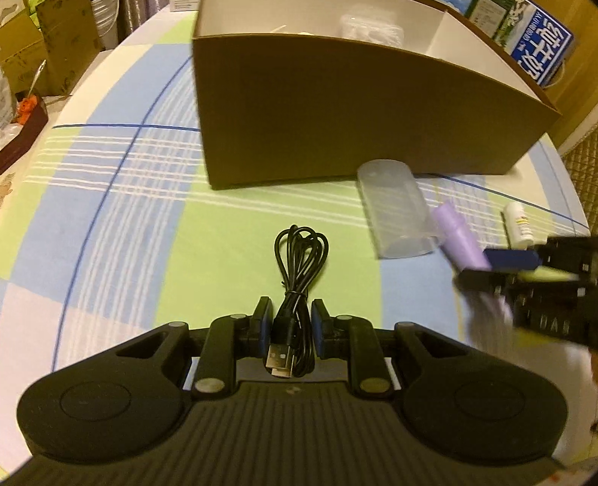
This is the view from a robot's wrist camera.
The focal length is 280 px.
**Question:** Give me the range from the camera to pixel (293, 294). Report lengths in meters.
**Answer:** 0.15 m.

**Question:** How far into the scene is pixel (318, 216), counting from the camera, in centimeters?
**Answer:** 21 cm.

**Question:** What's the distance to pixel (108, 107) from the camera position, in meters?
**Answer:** 0.22 m.

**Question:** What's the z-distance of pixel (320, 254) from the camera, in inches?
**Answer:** 7 in.

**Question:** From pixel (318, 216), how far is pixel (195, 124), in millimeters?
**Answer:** 142 mm.

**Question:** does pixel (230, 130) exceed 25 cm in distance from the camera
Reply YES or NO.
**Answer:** NO.

